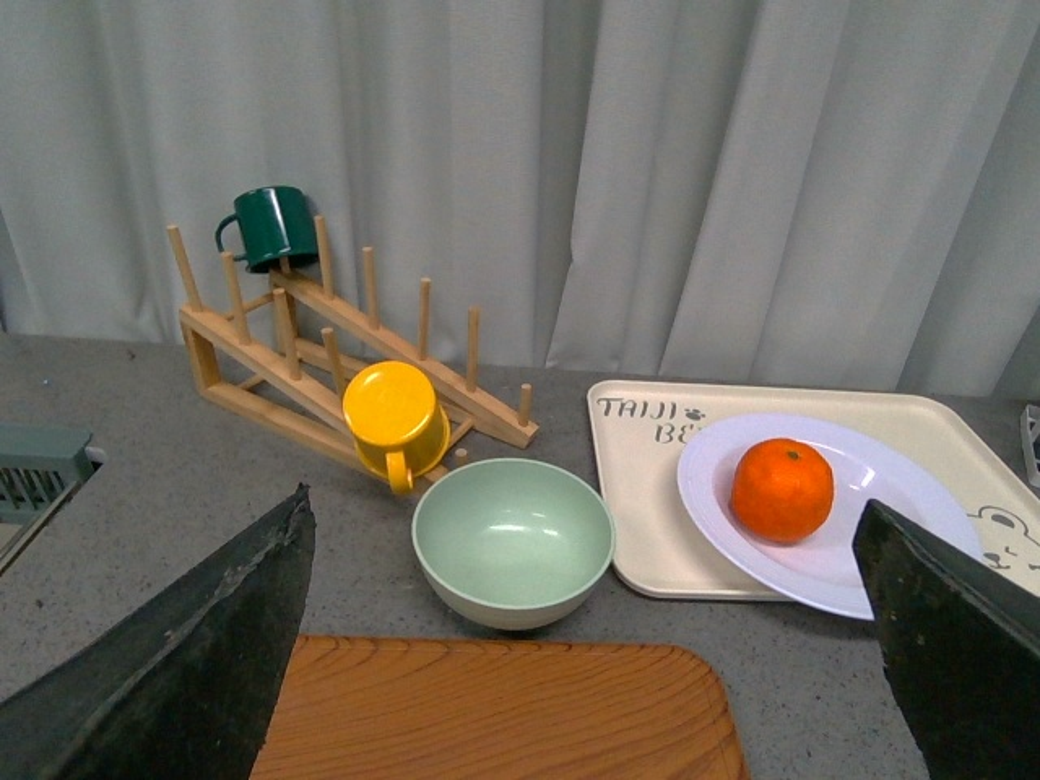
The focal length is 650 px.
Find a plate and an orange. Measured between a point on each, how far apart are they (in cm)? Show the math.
Plate: pixel (814, 569), depth ≈ 49.2 cm
Orange: pixel (782, 499), depth ≈ 47.3 cm
Gap in the image plane ≈ 6.5 cm
Depth gap = 49.2 − 47.3 = 1.9 cm
Total distance = √(gap in the image plane² + depth gap²) = √(6.5² + 1.9²) = 6.8 cm
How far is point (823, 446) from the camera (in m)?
0.597
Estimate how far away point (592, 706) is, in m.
0.377
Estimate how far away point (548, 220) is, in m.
0.642
